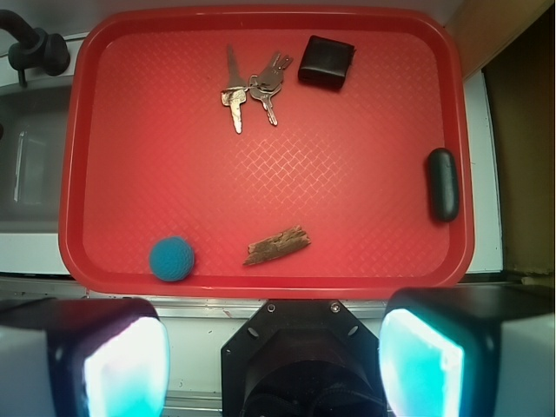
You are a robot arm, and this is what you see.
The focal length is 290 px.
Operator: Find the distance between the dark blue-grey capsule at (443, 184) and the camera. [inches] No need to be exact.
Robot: approximately 11 inches
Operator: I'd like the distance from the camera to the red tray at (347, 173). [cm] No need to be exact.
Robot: approximately 31 centimetres
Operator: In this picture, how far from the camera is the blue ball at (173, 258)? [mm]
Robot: approximately 279 millimetres
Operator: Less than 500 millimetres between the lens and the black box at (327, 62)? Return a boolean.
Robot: true
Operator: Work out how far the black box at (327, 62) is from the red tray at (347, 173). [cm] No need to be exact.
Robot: approximately 12 centimetres
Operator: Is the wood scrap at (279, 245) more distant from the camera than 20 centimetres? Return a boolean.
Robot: true
